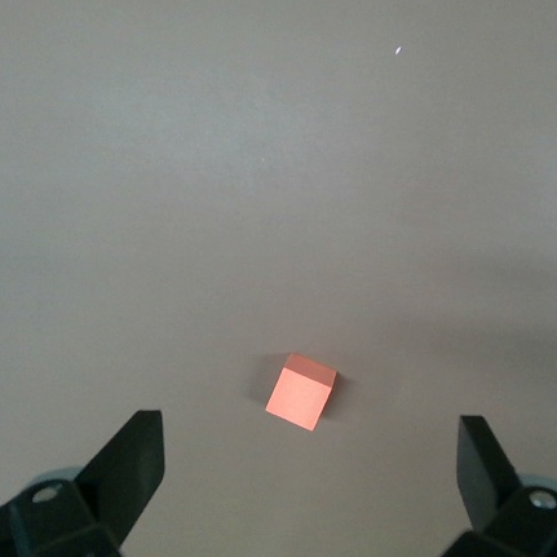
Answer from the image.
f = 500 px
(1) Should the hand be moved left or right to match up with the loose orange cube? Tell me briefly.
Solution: Looks like left.
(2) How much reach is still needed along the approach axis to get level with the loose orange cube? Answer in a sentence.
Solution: That'd be 41.5 centimetres.
